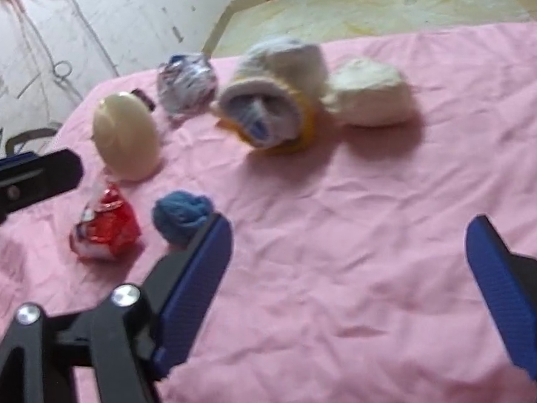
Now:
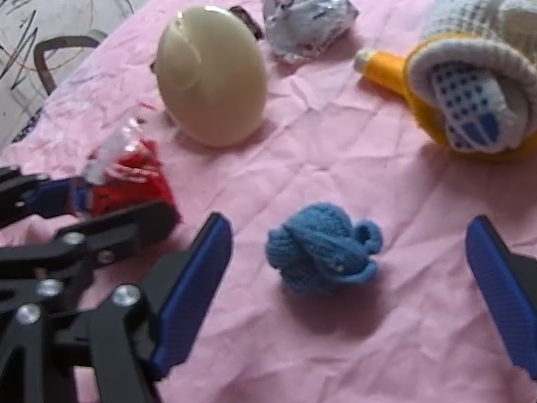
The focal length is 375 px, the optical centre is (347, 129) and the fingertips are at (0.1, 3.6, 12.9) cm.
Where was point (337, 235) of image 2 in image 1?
[180, 201]
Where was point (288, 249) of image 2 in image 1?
[159, 214]
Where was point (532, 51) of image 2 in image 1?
[295, 74]
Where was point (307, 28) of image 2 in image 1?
[184, 94]
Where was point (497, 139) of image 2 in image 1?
[268, 135]
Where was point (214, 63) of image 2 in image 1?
[124, 127]
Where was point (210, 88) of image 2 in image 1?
[125, 144]
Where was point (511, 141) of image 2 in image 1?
[284, 134]
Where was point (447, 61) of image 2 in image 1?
[234, 97]
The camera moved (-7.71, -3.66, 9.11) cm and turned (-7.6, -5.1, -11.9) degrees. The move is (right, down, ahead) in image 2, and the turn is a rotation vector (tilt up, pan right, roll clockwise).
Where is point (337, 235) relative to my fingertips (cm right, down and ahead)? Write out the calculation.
In image 1: (180, 201)
Lens distortion: too large to triangulate
Estimated depth ≈ 11.5 cm
Right of the camera = (x - centre x) * depth / focal length = (337 - 347) * 11.5 / 375 = -0.3 cm
Down from the camera = (y - centre y) * depth / focal length = (235 - 129) * 11.5 / 375 = 3.3 cm
Offset = (right, down, depth) - fingertips = (-0.3, 3.3, 11.5) - (0.1, 3.6, 12.9) = (-0.4, -0.3, -1.4) cm
Between the fingers? yes
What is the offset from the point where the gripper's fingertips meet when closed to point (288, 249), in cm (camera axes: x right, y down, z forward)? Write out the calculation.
In image 1: (159, 214)
Lens distortion: large, but it mostly cancels out here
Corrected for the turn = (159, 214) rotated by (7.6, 5.1, 11.9) degrees = (194, 126)
Shift in y = 126 - 249 = -123 px
Pixels from centre = 126 - 129 = -3 px
Depth = (focal length * move down - pixels from centre * move ahead) / shift = (375 * (-3.66) - (-3) * 9.11) / (-123) = (-1372.5 - (-27.33)) / (-123) = -1345.17 / (-123) = 10.9 cm
Right of the camera ≈ -1.8 cm
Down from the camera ≈ 3.7 cm
Offset = (right, down, depth) - fingertips = (-1.8, 3.7, 10.9) - (0.1, 3.6, 12.9) = (-1.9, 0.1, -2.0) cm
Between the fingers? yes
